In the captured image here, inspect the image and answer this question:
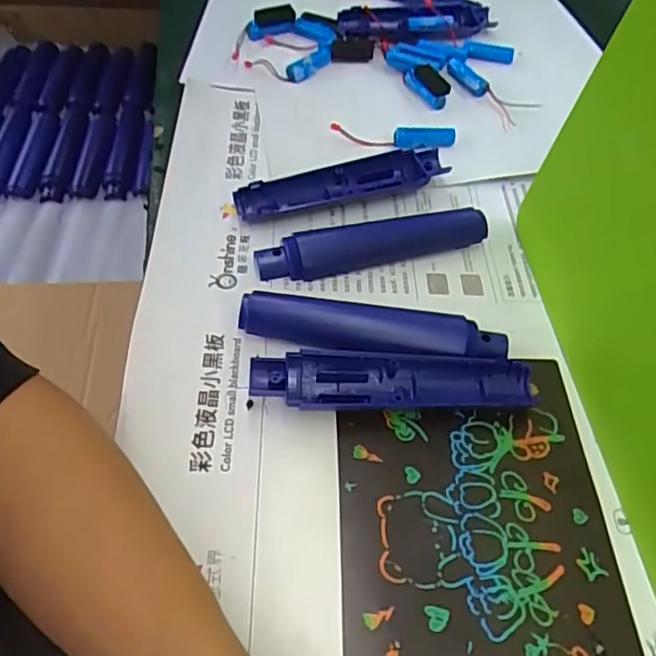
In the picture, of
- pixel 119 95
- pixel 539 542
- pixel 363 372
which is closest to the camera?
pixel 539 542

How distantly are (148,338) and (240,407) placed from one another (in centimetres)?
7.4

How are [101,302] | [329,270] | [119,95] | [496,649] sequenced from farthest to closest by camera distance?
[119,95]
[101,302]
[329,270]
[496,649]

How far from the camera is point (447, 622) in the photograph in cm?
29.6

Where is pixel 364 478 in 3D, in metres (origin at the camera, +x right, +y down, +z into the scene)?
(0.020, 0.083, 0.337)

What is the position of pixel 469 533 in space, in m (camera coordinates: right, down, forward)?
(0.075, 0.109, 0.323)

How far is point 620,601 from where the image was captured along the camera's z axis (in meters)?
0.306

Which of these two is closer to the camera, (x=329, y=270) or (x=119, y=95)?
(x=329, y=270)

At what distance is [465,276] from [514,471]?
143 mm

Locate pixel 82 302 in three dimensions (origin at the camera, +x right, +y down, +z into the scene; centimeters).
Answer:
(-21.6, -2.2, 53.3)

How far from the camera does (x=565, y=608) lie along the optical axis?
302 mm

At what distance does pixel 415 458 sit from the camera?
1.137 feet

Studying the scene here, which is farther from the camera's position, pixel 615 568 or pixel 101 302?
pixel 101 302

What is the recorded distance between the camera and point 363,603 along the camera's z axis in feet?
0.980

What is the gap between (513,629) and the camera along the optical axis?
296 mm

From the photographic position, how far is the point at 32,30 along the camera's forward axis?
0.793 metres

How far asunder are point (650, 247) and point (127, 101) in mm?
644

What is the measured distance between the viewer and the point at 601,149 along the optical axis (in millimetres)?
386

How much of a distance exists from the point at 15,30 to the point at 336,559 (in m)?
0.818

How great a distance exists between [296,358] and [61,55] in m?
0.675

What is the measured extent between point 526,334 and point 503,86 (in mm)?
307

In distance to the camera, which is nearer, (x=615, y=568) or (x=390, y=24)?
(x=615, y=568)

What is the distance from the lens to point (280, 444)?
341mm
